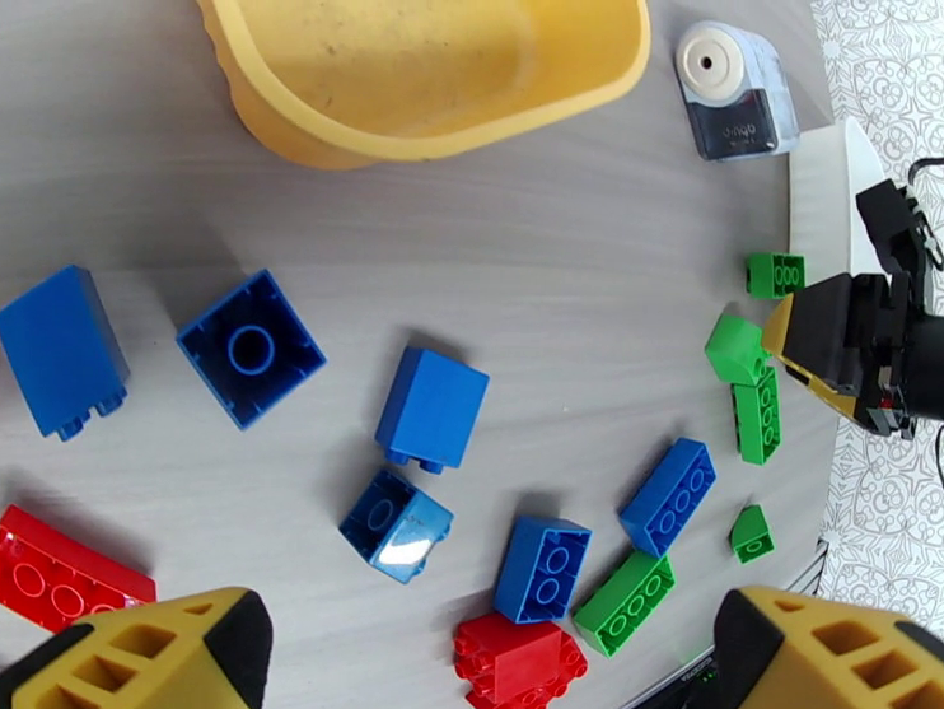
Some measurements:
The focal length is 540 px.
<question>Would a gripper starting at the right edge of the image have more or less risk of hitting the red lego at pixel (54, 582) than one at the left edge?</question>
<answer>less</answer>
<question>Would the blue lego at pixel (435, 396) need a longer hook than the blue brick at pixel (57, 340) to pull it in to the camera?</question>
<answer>yes</answer>
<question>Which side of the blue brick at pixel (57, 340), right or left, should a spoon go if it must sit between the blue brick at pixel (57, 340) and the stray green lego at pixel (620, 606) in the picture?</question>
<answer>right</answer>
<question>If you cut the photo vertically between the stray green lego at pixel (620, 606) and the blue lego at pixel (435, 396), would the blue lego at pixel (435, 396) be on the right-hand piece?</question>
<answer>no</answer>
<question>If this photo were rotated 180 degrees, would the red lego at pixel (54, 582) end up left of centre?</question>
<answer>no</answer>
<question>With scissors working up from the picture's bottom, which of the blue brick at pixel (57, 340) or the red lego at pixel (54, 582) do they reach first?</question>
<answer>the red lego</answer>
